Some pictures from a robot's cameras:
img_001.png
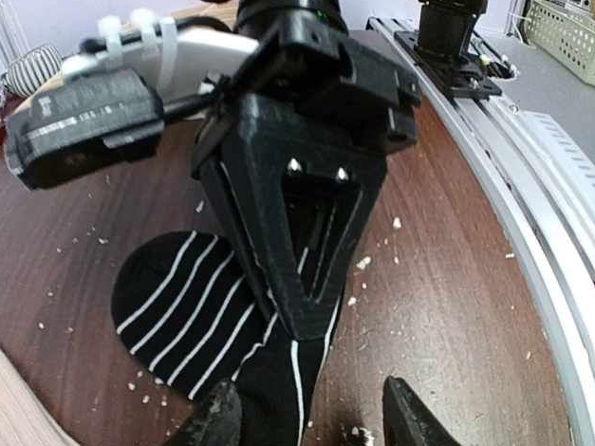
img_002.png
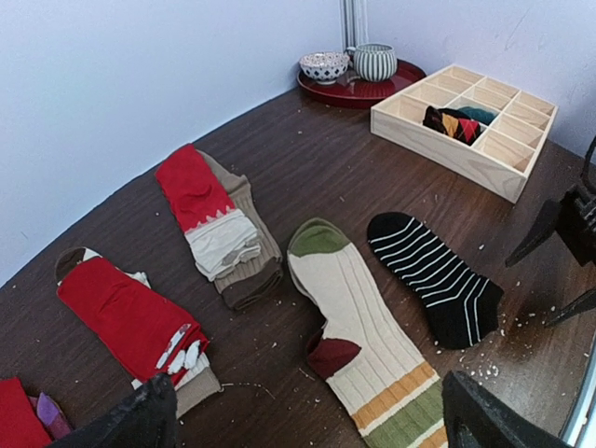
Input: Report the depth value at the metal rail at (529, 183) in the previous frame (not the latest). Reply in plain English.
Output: Looking through the camera, the metal rail at (529, 183) in the previous frame (not the latest) is about 7.2 inches away.
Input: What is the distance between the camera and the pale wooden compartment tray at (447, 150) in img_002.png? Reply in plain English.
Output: The estimated depth of the pale wooden compartment tray at (447, 150) in img_002.png from the camera is 16.6 inches.
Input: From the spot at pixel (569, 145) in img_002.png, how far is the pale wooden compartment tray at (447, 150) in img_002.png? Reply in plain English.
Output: Taking depth into account, the spot at pixel (569, 145) in img_002.png and the pale wooden compartment tray at (447, 150) in img_002.png are 15.5 inches apart.
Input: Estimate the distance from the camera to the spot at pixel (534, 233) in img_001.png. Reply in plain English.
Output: The spot at pixel (534, 233) in img_001.png has a depth from the camera of 6.2 inches.
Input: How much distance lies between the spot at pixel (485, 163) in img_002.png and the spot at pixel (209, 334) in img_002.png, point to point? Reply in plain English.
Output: In the real scene, the spot at pixel (485, 163) in img_002.png and the spot at pixel (209, 334) in img_002.png are separated by 16.3 inches, point to point.
